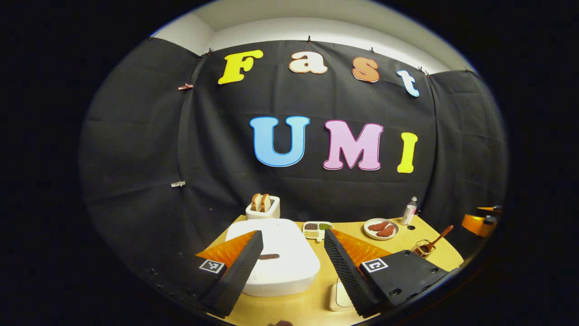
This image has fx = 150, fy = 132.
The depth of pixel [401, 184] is 0.745 m.
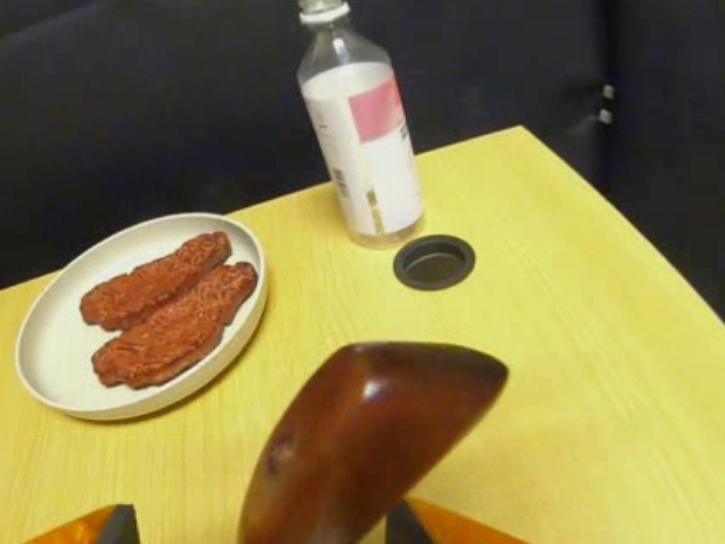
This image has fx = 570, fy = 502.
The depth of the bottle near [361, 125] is 0.331 m.
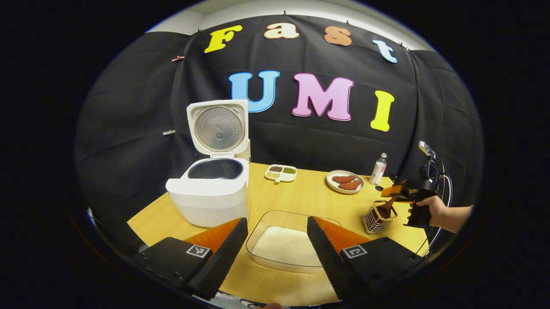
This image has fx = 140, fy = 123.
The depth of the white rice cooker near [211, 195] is 0.290 m.
